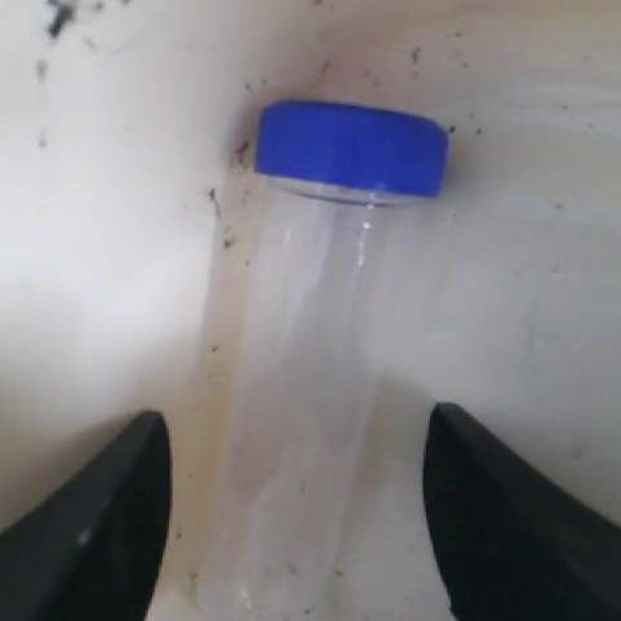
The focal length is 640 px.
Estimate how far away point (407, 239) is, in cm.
11.0
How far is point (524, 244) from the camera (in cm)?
10.3
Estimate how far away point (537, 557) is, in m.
0.074
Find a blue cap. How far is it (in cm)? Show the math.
Position in the image: (347, 146)
Edge pixels: (260, 133), (446, 160)
Size in the image = √((446 - 260)² + (160 - 133)²) = 188 px
True size ≈ 2.9 cm
Depth = focal length × true size / size in the image = 640 × 2.9 / 188 = 9.9 cm
